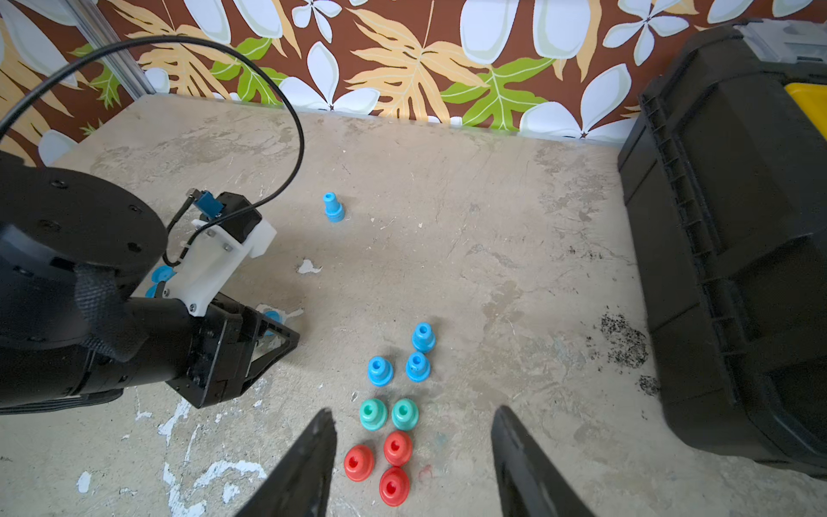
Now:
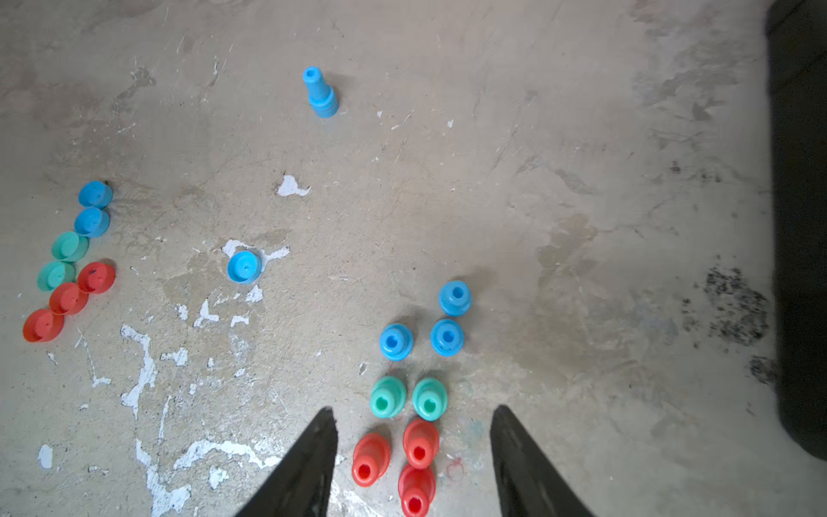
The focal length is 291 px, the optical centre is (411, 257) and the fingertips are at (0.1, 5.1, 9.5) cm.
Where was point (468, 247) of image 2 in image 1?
[434, 305]
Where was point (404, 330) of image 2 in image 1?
[386, 362]
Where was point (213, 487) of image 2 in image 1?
[225, 501]
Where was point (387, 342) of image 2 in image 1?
[372, 366]
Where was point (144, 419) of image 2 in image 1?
[175, 445]
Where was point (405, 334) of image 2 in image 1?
[386, 364]
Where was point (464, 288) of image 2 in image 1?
[428, 327]
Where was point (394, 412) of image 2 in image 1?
[377, 424]
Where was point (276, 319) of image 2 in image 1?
[289, 360]
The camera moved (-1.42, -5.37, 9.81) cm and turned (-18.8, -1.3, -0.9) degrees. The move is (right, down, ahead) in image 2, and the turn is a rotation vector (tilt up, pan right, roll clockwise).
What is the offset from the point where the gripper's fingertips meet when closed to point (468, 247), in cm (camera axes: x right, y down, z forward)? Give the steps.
In image 1: (434, 305)
Lens distortion: small, but non-square pixels can throw off triangulation
Depth by eye ≈ 25.2 cm
Right of the camera = (x - centre x) * depth / focal length = (468 - 411) * 25.2 / 291 = 4.9 cm
Down from the camera = (y - centre y) * depth / focal length = (247 - 257) * 25.2 / 291 = -0.9 cm
Offset = (right, down, depth) - fingertips = (4.9, -0.9, 25.2) - (0.1, 5.1, 9.5) = (4.8, -6.0, 15.7) cm
Between the fingers? no
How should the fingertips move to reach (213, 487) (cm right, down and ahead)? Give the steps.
In image 1: (225, 501)
Lens distortion: small
Without the rotation = (225, 501) rotated by (18.8, 1.3, 0.9) degrees = (263, 366)
Parallax in y = 366 - 487 = -121 px
Pixels from centre = 366 - 257 = 109 px
Depth = (focal length * move down - pixels from centre * move ahead) / parallax = (291 * (-5.37) - 109 * 9.81) / (-121) = (-1562.67 - 1069.29) / (-121) = -2631.96 / (-121) = 21.8 cm
Right of the camera ≈ -14.9 cm
Down from the camera ≈ 16.2 cm
Offset = (right, down, depth) - fingertips = (-14.9, 16.2, 21.8) - (0.1, 5.1, 9.5) = (-15.0, 11.1, 12.3) cm
Between the fingers? no
